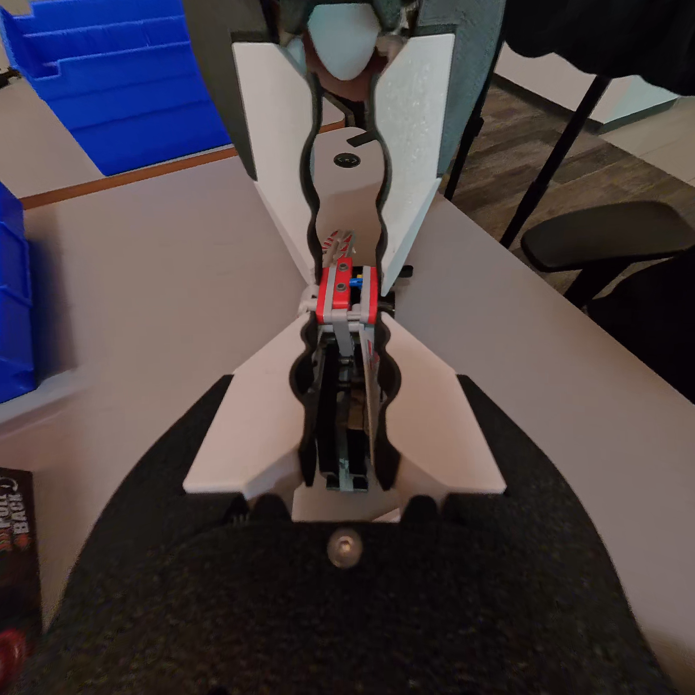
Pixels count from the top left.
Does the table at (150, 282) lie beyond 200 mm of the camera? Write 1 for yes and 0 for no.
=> 1
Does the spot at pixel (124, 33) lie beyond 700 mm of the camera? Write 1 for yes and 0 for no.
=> 0
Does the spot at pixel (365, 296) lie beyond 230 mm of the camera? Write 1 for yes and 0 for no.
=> 0
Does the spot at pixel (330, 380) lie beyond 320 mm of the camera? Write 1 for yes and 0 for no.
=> 0
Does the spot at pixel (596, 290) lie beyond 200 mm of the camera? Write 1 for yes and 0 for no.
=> 1
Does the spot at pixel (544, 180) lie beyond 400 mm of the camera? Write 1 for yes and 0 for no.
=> 1
